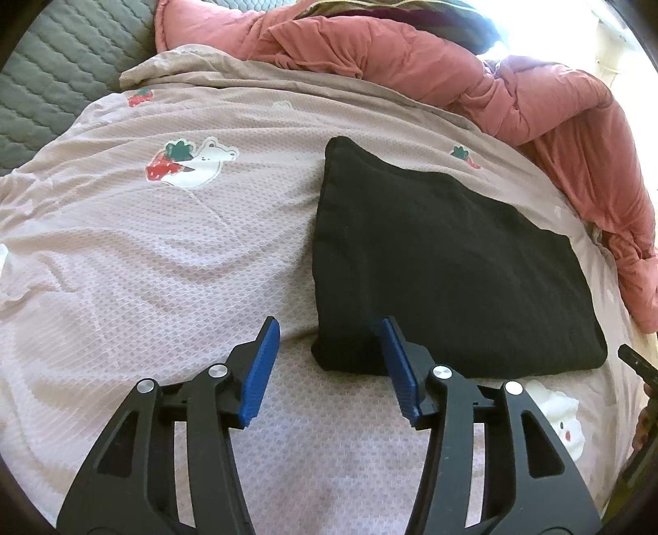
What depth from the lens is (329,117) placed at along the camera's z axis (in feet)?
1.116

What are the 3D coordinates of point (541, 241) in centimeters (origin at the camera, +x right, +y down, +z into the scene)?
(30.1, -3.1, 26.3)

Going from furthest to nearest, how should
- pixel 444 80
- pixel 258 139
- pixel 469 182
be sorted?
pixel 444 80, pixel 469 182, pixel 258 139

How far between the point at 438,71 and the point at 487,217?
0.334 metres

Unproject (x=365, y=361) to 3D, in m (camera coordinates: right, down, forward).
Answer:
(0.019, 0.052, 0.126)

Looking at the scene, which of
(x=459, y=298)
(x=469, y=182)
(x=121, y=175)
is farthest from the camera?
(x=469, y=182)

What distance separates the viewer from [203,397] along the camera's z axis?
0.062m

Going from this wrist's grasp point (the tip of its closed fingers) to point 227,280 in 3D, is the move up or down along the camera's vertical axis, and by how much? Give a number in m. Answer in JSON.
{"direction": "up", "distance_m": 0.023}

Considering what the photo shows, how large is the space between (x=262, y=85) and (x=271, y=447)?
48.8 cm

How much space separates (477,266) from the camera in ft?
0.607

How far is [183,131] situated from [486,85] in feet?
1.867

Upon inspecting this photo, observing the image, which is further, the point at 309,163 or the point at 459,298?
the point at 309,163

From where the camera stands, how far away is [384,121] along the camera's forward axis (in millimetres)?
359

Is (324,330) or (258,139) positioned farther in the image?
(258,139)

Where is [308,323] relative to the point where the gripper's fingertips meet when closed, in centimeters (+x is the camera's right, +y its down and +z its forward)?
(-1.2, 0.1, 1.6)

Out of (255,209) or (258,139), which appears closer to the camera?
(255,209)

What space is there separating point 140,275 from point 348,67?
0.457 meters

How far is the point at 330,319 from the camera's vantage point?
12.8 cm

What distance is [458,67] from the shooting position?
1.135ft

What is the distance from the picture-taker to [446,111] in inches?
15.58

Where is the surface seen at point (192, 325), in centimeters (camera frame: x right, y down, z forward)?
(-7.8, 3.6, 12.8)

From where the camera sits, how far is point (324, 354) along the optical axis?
0.127 meters

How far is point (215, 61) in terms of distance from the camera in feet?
1.098

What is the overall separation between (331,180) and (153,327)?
17.8 centimetres

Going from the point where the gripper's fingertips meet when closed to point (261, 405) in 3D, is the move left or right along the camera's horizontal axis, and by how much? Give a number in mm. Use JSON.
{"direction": "left", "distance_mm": 33}

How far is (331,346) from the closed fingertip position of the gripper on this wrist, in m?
0.010

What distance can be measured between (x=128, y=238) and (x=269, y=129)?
197 mm
